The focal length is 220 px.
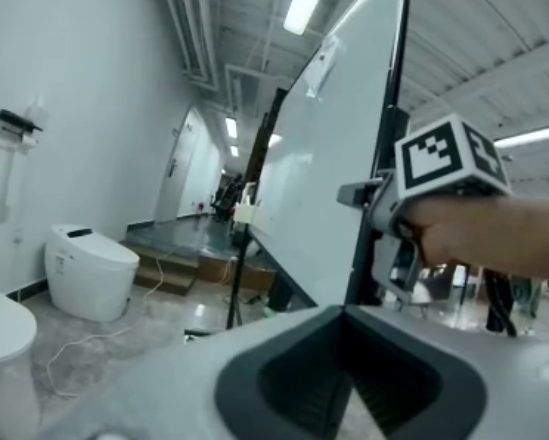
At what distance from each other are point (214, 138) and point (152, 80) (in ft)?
8.688

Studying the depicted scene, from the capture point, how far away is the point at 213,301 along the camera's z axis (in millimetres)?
2069

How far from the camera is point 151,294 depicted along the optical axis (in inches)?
74.28

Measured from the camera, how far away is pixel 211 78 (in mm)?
2796

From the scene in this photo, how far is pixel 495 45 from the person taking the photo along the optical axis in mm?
932

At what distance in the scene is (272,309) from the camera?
1.971m

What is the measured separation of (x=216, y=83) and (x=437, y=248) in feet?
10.998

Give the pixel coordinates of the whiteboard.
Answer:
[325,163]

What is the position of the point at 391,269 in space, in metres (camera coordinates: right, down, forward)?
(0.107, 0.049, 0.188)

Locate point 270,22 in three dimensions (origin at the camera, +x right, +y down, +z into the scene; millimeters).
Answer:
(-142, -1864, 1709)

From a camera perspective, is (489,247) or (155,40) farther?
(155,40)

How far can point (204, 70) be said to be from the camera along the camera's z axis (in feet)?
8.284

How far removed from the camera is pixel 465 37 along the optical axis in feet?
3.431

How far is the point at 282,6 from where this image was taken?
152.4 cm

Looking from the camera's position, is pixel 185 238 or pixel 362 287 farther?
pixel 185 238

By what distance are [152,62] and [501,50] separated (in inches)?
129.09

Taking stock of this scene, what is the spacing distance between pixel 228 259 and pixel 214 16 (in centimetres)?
263.2
